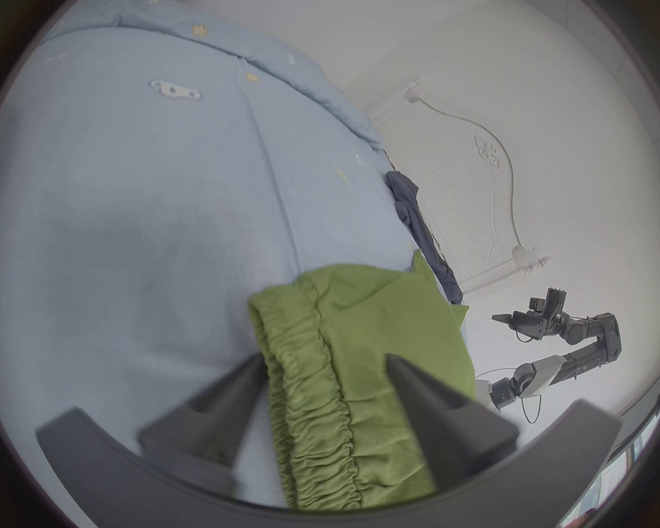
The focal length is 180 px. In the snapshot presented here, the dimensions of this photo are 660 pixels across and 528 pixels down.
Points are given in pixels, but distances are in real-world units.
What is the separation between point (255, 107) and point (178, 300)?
235mm

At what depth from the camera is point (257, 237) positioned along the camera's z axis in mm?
101

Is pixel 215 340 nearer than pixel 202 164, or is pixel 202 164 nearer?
pixel 215 340

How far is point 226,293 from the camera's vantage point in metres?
0.075

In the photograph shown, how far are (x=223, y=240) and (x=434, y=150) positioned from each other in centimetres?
128.1

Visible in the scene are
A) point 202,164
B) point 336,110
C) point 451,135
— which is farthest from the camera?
point 451,135

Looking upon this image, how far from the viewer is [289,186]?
148mm

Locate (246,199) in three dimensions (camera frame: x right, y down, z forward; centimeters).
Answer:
(-5.3, -4.1, 10.7)

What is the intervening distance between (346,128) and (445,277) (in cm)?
58.9

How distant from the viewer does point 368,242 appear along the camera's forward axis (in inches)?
8.65

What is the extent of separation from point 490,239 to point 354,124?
92.5 cm

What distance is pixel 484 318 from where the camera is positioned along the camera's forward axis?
853 millimetres

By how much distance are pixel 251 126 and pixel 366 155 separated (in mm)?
476

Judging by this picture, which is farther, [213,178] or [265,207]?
[265,207]

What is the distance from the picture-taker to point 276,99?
0.229 metres

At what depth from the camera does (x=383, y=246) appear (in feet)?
0.826

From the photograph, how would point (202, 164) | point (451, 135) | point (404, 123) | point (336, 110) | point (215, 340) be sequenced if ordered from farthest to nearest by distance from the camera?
point (404, 123), point (451, 135), point (336, 110), point (202, 164), point (215, 340)

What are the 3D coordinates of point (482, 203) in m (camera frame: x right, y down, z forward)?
(0.855, -0.336, 0.814)

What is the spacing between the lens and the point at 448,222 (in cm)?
94.4

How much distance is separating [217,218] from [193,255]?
26 mm

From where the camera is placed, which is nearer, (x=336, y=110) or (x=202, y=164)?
(x=202, y=164)

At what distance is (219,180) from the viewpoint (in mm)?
96

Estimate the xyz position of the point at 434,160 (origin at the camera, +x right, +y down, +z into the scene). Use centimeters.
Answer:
(63.8, -62.6, 92.9)
